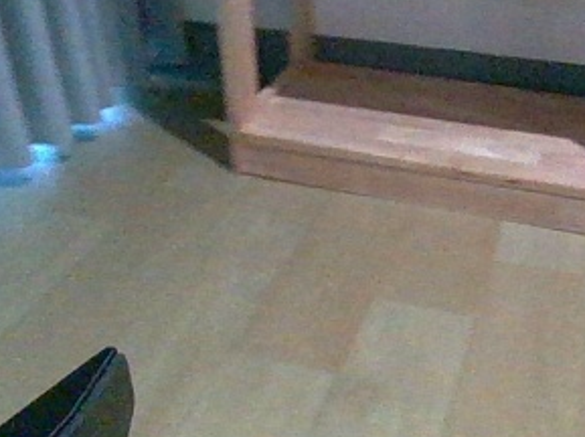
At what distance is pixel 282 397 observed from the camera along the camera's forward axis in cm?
81.8

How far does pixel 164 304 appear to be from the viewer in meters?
0.952

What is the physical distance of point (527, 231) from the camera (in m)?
1.049

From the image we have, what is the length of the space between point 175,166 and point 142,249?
0.223 m

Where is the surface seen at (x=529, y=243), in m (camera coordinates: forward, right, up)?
(1.026, 0.308, -0.033)

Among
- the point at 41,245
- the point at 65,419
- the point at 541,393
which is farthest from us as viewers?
the point at 41,245

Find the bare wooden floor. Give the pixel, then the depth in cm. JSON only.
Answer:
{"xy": [440, 389], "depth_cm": 81.3}

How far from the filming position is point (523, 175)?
1045mm

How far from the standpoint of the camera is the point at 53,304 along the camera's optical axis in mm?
955

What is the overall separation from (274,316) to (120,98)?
598 millimetres

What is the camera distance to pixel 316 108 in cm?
123.8

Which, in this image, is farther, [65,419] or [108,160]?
[108,160]

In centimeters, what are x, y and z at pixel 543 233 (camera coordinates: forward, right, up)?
(104.3, 33.2, -2.0)

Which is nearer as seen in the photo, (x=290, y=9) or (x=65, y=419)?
(x=65, y=419)

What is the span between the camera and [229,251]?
1035mm

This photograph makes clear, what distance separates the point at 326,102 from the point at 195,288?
41.5cm

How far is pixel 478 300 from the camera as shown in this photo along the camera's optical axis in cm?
92.9

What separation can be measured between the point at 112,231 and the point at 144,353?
25.2 cm
